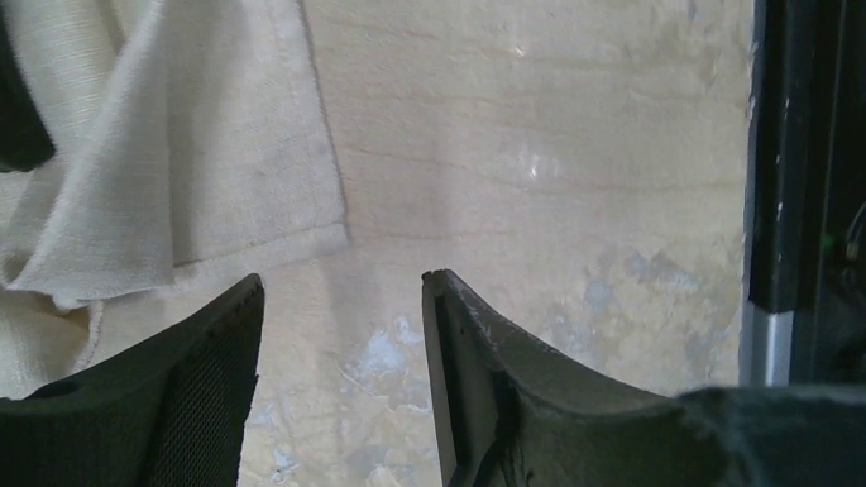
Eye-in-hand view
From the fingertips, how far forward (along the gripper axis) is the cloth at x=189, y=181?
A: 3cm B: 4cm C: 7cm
B
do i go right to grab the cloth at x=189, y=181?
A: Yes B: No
B
